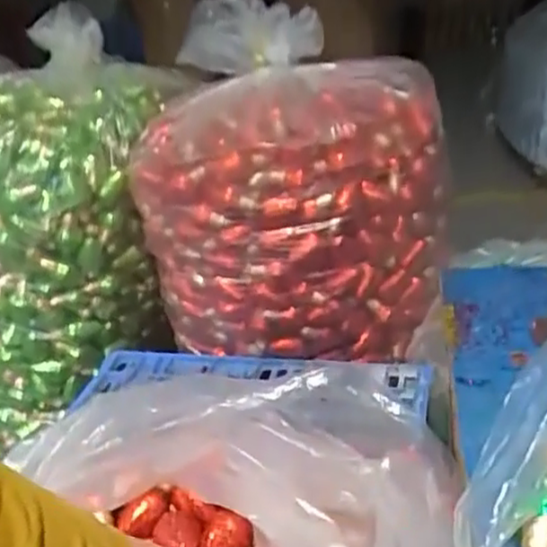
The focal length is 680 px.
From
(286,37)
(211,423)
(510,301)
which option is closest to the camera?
(211,423)

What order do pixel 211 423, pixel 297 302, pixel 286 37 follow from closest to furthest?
1. pixel 211 423
2. pixel 297 302
3. pixel 286 37

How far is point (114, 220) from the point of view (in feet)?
4.291

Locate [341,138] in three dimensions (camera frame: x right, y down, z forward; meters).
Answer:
(0.105, -0.207, 1.051)

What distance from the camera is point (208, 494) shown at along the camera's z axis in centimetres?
72.7

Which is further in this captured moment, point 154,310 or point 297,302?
point 154,310

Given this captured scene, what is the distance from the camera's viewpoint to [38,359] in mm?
1358

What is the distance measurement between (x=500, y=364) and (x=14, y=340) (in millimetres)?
957

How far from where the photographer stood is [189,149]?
1.167 meters

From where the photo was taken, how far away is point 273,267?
1098 millimetres

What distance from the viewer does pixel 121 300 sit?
139.8 centimetres

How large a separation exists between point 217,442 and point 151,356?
59.9 centimetres

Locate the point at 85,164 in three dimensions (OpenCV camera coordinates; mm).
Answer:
(-334, -194, 1233)

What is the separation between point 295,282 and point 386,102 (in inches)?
13.31

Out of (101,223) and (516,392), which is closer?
(516,392)

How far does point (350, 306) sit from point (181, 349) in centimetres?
33.5

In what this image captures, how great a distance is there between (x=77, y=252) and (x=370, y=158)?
0.568 metres

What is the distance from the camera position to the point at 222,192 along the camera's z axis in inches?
40.81

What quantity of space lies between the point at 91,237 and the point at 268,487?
2.373 feet

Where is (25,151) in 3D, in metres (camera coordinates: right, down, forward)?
(-0.446, -0.220, 1.250)

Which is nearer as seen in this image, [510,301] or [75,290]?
[510,301]

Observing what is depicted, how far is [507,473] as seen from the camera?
471 millimetres

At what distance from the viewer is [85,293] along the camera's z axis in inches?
51.31
